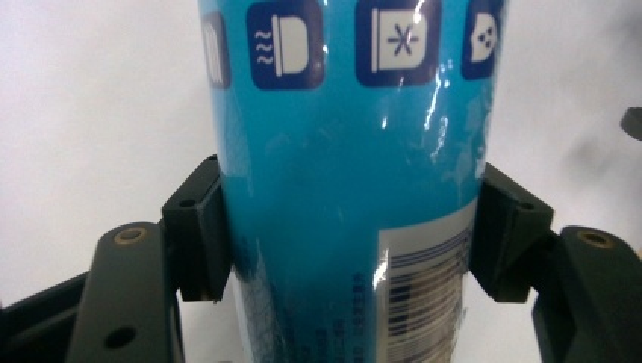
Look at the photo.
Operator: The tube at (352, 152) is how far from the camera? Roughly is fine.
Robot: 0.06 metres.
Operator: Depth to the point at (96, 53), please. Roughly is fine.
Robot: 0.16 metres.
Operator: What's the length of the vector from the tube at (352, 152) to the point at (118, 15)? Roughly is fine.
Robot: 0.17 metres.
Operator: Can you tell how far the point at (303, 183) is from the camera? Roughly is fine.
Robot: 0.06 metres.
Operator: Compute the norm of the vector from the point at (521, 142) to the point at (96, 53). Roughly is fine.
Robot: 0.23 metres.
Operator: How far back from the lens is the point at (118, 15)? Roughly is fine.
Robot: 0.16 metres.
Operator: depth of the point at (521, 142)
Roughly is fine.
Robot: 0.19 metres.
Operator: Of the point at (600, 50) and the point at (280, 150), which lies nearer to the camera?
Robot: The point at (280, 150).
